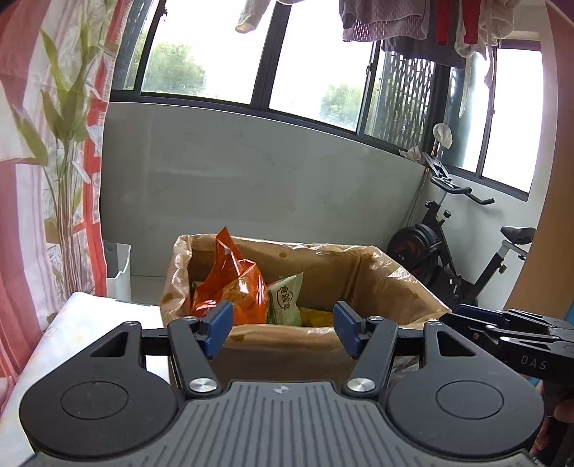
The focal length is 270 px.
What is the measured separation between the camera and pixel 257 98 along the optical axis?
140.5 centimetres

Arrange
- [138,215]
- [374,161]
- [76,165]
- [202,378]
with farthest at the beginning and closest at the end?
[374,161] → [138,215] → [76,165] → [202,378]

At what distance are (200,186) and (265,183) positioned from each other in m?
0.366

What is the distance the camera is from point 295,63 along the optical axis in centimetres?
138.7

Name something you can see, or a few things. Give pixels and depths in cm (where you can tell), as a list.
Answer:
- green-and-white packet (287,302): 32.1 cm
- orange snack bag (233,284): 23.2 cm
- white bin (117,266)
- exercise bike (448,259)
- printed curtain (43,180)
- yellow packet (316,317): 36.7 cm

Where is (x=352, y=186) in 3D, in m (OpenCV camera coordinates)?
(0.465, -0.374, 1.698)

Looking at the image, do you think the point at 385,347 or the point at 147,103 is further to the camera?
the point at 147,103

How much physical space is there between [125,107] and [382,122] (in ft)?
5.654

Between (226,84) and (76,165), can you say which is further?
(226,84)

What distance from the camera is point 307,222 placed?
1.687m

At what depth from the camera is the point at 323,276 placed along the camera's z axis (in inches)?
15.48

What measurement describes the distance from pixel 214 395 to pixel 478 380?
70 mm

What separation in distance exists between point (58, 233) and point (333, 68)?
5.679 feet

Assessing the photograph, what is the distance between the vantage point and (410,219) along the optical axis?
76.60 inches

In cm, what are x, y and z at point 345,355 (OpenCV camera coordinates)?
(5.3, 9.4, 20.9)

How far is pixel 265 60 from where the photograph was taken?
1318 mm

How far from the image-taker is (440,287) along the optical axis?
1.452 metres

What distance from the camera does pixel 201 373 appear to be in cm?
6.5
